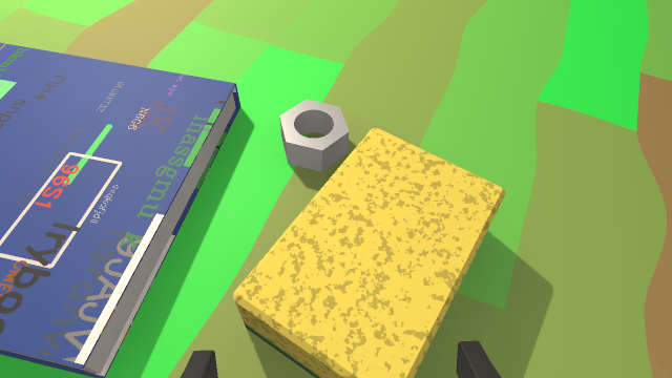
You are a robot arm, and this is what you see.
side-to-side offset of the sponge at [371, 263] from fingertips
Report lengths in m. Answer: Right 0.013 m.
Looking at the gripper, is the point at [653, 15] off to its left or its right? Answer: Right.
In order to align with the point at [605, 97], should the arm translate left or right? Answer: Right.
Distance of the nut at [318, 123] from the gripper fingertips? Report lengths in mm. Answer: 126 mm.
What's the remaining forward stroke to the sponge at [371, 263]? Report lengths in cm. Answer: 1.5 cm.
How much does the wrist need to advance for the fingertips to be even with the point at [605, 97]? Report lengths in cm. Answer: 13.8 cm.
